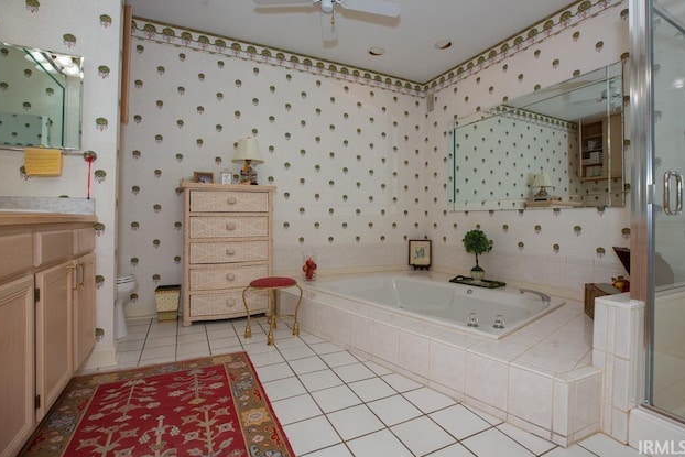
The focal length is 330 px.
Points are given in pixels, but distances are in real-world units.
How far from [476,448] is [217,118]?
130 inches

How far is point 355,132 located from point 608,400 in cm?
327

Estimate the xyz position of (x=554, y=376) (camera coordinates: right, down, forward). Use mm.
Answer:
(920, 641, 1465)

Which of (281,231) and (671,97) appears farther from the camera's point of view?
(281,231)

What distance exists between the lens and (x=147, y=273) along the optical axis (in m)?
3.09

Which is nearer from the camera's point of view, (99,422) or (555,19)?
(99,422)

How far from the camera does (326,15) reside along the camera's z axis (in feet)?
7.99

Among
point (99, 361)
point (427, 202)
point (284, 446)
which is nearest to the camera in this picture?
point (284, 446)

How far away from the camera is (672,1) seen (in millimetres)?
1547

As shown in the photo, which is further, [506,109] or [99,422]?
[506,109]

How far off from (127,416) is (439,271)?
10.7 feet

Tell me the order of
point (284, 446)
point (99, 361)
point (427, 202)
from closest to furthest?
point (284, 446) < point (99, 361) < point (427, 202)

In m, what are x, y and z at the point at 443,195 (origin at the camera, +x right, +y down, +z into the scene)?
(1.21, -0.40, 4.03)

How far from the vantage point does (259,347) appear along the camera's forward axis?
2482mm

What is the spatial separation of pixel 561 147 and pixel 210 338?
10.7 feet

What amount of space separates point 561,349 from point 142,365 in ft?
8.15

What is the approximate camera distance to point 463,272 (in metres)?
3.71

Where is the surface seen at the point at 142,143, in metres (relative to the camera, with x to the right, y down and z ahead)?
(-1.84, -0.78, 3.05)

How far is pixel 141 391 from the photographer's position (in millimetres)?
1831

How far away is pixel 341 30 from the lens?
10.3 ft

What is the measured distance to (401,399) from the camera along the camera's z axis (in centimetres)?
178

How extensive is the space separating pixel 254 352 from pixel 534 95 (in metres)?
3.20

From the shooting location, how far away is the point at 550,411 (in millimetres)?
1457
